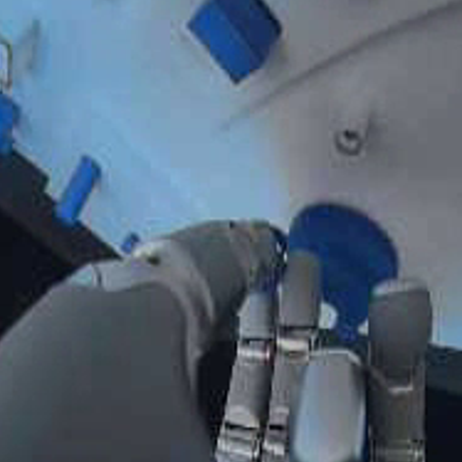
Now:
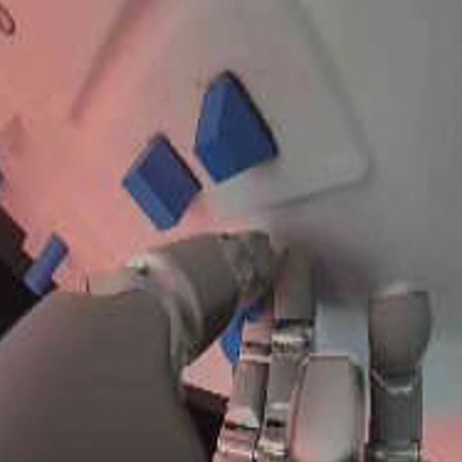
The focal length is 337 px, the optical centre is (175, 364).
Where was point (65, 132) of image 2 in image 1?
[98, 14]
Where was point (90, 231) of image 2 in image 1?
[128, 139]
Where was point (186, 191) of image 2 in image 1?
[264, 35]
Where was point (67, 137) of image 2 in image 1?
[101, 20]
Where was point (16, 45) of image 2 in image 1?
out of view
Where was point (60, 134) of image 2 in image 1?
[91, 20]
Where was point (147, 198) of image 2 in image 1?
[222, 37]
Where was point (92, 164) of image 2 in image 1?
[133, 45]
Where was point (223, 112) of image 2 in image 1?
out of view
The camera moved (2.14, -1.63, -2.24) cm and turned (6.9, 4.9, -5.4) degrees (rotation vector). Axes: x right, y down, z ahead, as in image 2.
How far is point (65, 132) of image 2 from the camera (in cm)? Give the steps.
Match in image 1: (98, 14)
Lens distortion: too large to triangulate
Estimated depth ≈ 14.2 cm
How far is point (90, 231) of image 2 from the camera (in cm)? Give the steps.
Match in image 1: (128, 139)
Lens distortion: too large to triangulate
Estimated depth ≈ 21.2 cm
